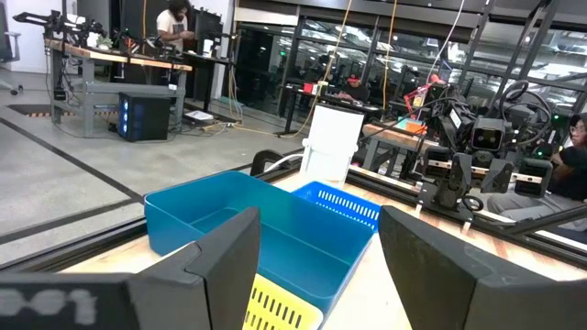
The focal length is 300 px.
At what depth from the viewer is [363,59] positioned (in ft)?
13.189

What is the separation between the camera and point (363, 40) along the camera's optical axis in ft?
13.078

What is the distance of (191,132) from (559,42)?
461.6 cm

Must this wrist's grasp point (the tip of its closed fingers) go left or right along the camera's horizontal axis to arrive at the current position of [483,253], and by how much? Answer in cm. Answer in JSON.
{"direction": "right", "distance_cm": 3.4}

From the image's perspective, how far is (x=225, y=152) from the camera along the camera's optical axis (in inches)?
130.75

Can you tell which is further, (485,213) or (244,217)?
(485,213)

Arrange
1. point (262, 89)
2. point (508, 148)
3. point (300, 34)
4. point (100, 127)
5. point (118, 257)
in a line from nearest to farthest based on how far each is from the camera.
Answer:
point (118, 257)
point (508, 148)
point (100, 127)
point (300, 34)
point (262, 89)

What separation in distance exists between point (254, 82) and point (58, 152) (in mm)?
2844

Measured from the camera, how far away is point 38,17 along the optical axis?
288.1cm

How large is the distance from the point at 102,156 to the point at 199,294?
3.027m

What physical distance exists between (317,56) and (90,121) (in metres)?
2.900

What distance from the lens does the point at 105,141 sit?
2.915 meters

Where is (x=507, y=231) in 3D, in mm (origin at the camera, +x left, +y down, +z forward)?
(-472, 141, 654)

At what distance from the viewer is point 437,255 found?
0.071m

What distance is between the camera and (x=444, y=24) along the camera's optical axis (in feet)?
12.092

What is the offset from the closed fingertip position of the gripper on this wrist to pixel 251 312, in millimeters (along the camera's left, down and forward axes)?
(52, 119, 174)

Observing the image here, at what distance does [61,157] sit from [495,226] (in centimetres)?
292.2

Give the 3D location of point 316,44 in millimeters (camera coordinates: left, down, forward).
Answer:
(-300, -1742, 4172)

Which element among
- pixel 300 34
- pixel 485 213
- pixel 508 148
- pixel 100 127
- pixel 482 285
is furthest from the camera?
pixel 300 34

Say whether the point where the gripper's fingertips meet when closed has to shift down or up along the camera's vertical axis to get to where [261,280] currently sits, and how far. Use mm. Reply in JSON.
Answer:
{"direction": "down", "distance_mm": 86}

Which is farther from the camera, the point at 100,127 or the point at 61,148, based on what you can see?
the point at 100,127

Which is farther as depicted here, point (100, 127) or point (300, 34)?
point (300, 34)

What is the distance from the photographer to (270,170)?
2.348ft

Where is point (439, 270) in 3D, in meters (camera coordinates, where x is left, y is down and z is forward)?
(-0.034, 0.024, 0.070)

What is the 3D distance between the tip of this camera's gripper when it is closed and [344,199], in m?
0.466

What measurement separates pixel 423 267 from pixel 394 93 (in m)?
4.184

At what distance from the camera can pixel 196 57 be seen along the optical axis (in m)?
3.418
